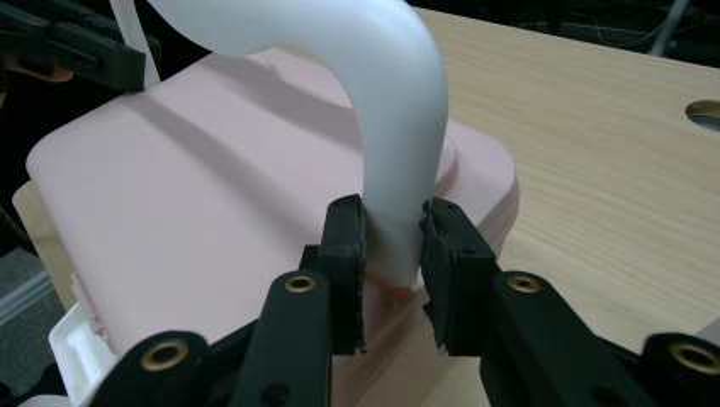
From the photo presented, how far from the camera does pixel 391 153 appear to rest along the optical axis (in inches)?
3.42

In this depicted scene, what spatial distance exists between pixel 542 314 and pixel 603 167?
12.77 inches

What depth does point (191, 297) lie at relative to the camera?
100mm

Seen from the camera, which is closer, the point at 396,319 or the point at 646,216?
the point at 396,319

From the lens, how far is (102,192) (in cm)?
16.3

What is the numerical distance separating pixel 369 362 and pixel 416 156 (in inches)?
2.19

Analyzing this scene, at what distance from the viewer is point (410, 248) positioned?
0.098m

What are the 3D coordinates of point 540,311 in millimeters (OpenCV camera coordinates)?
(31, 18, 62)

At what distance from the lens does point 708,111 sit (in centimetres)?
36.3

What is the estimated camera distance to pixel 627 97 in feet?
1.242

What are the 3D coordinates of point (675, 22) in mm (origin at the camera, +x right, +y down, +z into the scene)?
(1113, -636, 1294)

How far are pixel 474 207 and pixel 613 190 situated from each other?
0.222m

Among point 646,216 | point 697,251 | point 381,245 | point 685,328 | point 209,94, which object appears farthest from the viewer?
point 646,216

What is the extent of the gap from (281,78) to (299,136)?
5.3cm

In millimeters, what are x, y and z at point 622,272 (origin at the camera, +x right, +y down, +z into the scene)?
(185, 49, 258)

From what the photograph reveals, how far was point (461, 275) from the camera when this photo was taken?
0.239 ft

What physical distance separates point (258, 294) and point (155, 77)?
0.181 metres

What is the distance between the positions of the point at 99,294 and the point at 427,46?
4.51 inches

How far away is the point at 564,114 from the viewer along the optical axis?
375 millimetres

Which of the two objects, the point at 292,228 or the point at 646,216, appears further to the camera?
the point at 646,216

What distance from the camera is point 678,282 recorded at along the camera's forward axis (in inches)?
9.75

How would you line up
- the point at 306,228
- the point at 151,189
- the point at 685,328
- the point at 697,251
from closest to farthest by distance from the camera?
the point at 306,228 < the point at 151,189 < the point at 685,328 < the point at 697,251

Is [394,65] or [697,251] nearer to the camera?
[394,65]
